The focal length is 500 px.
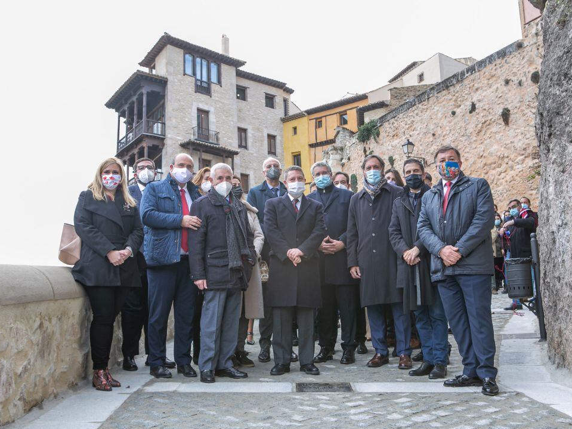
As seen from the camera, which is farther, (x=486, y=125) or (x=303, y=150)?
(x=303, y=150)

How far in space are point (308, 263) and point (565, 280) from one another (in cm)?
209

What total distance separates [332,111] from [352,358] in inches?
1206

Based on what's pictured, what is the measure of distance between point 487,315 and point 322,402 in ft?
4.71

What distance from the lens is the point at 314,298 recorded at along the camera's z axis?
14.7ft

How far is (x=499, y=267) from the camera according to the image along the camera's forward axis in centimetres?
1115

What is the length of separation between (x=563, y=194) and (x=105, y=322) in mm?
3717

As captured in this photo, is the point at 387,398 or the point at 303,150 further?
the point at 303,150

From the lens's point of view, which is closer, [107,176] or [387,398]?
[387,398]

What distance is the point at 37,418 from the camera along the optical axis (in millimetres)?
2973

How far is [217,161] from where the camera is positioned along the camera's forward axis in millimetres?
30528

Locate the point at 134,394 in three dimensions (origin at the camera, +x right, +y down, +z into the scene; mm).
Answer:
(-1074, 1277, 3533)

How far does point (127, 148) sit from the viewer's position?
30001mm

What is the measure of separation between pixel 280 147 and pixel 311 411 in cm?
3255

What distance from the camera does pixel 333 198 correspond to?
17.6 ft

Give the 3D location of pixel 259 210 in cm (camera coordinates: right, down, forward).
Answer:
(-31, -5, 576)

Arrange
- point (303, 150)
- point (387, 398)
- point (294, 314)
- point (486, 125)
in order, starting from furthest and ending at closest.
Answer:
point (303, 150) > point (486, 125) > point (294, 314) > point (387, 398)

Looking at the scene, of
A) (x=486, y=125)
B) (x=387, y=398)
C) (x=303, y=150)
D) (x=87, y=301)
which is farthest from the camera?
(x=303, y=150)

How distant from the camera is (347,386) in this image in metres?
3.77

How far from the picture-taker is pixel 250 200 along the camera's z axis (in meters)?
5.78

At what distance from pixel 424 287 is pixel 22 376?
3138 millimetres

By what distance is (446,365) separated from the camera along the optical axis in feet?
13.8

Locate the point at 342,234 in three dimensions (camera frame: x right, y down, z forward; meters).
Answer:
(0.59, 0.21, 5.23)
